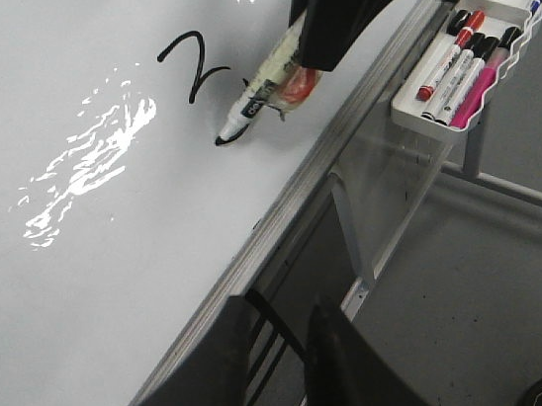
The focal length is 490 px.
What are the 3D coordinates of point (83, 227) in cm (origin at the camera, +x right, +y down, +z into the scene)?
(-10.2, 1.3, 26.8)

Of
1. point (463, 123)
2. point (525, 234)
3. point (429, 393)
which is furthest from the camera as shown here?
point (525, 234)

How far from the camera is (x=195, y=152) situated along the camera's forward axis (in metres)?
0.300

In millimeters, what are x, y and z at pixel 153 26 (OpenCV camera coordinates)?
(-69, -104, 287)

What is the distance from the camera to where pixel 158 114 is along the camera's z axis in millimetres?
289

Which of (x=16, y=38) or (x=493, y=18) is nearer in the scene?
(x=16, y=38)

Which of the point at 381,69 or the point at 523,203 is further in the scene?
the point at 523,203

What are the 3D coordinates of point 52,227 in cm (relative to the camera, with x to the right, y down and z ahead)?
(-11.5, 1.3, 26.1)

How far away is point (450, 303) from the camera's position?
3.579 feet

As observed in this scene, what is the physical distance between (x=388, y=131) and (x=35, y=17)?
39.3 cm

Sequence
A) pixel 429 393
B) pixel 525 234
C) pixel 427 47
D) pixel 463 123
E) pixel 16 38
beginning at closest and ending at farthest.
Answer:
pixel 16 38
pixel 463 123
pixel 427 47
pixel 429 393
pixel 525 234

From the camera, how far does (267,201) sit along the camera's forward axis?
0.327 meters

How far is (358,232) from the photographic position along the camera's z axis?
587mm

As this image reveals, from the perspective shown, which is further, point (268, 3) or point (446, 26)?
point (446, 26)

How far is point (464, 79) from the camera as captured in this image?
0.534 m

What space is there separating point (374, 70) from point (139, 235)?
0.213m

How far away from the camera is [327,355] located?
86mm

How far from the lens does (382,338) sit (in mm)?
1092

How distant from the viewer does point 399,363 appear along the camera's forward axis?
105.6cm

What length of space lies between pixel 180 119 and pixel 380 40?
17.7 centimetres

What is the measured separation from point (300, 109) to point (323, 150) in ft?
0.111

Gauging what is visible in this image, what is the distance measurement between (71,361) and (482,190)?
1137 mm

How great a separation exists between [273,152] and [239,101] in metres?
0.046
